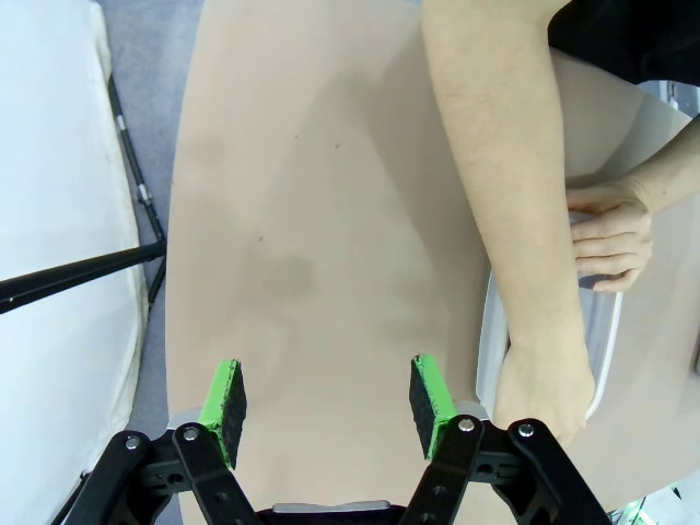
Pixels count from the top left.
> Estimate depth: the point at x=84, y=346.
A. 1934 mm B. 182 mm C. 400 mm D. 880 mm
D
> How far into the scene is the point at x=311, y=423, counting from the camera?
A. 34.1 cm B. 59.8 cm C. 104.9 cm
A
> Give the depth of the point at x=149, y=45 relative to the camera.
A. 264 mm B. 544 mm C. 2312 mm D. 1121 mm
D
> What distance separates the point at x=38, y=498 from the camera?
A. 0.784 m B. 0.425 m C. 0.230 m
A
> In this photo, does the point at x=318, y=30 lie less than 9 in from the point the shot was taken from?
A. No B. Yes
A
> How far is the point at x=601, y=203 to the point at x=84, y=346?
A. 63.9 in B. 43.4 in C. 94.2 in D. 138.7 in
B
